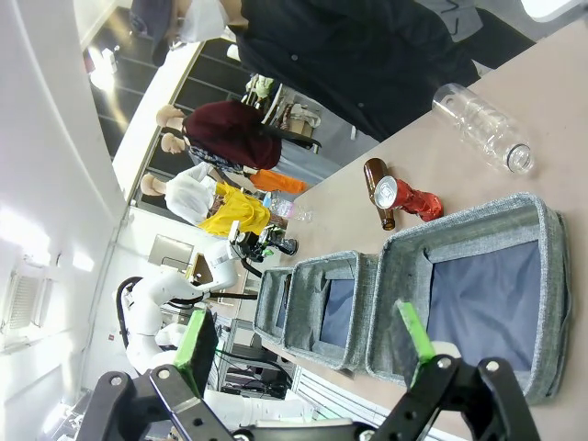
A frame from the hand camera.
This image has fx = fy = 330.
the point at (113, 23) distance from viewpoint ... 121.7 inches
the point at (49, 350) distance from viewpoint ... 119.1 inches
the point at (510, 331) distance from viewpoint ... 13.4 inches
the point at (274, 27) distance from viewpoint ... 26.0 inches
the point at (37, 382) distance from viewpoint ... 105.5 inches
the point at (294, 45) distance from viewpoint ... 27.3 inches
